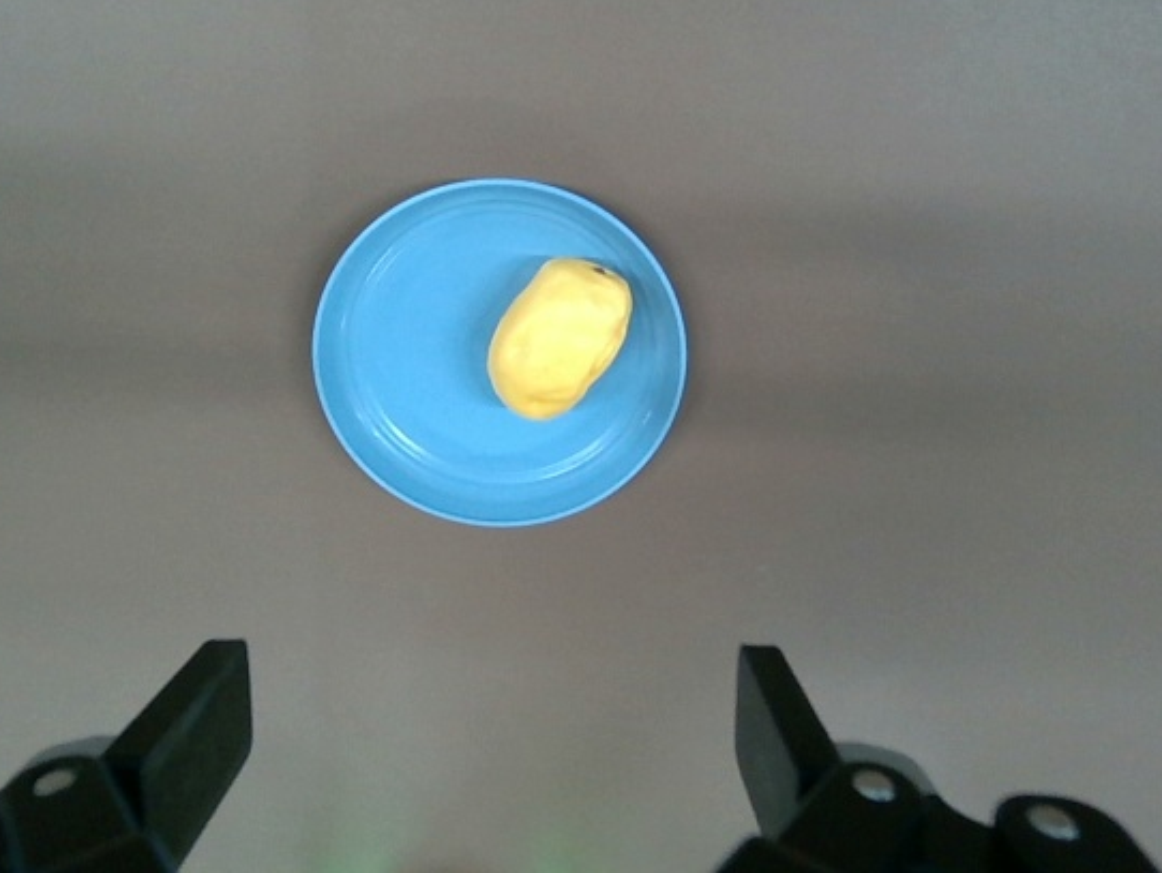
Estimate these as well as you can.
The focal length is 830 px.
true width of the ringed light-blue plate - 0.199 m
